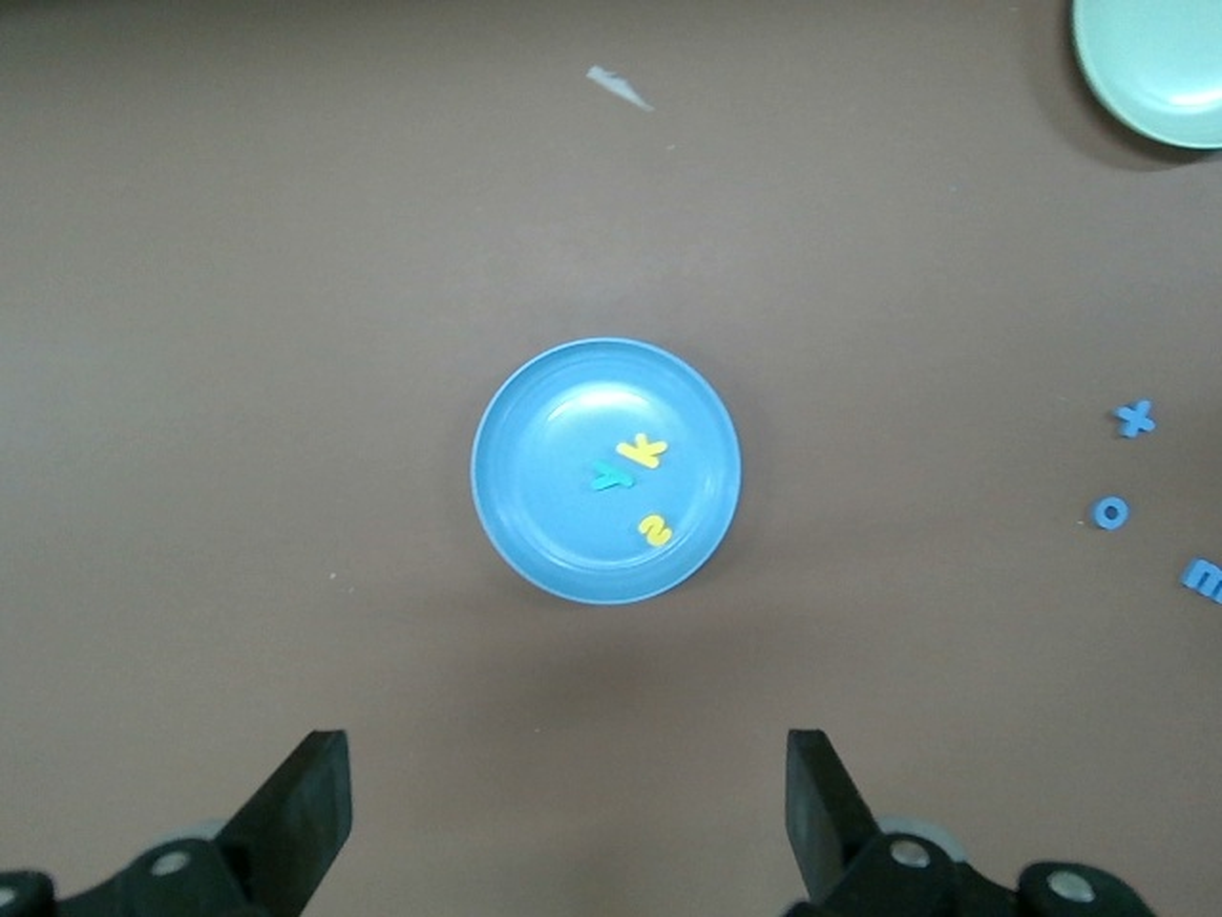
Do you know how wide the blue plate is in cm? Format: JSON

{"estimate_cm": 19.9}

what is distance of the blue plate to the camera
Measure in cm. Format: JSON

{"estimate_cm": 56.3}

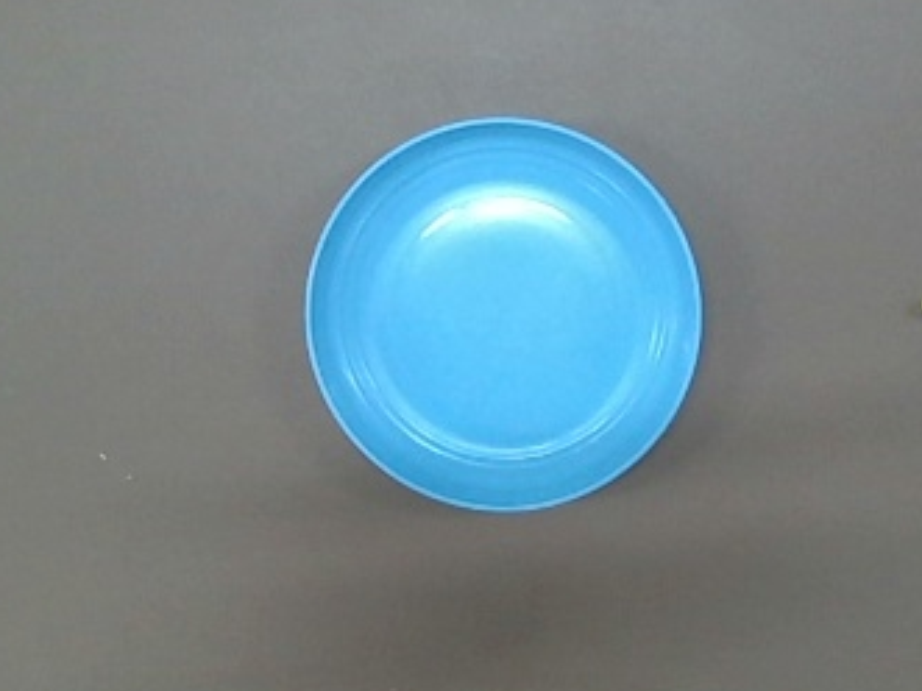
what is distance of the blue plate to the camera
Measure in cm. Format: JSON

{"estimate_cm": 55.5}

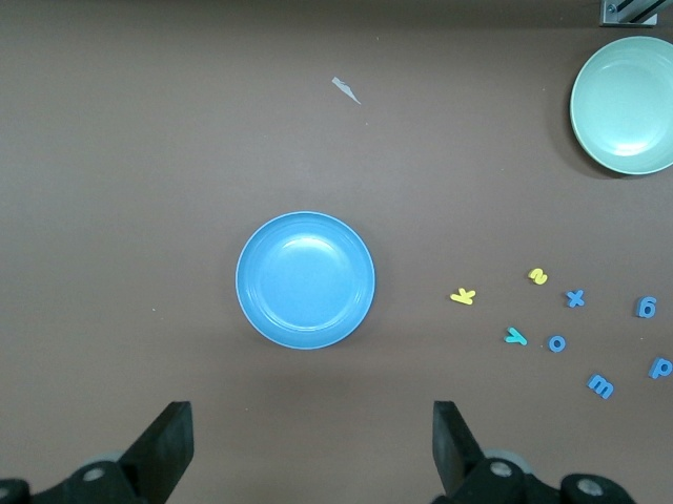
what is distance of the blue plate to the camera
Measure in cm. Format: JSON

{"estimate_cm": 59.6}

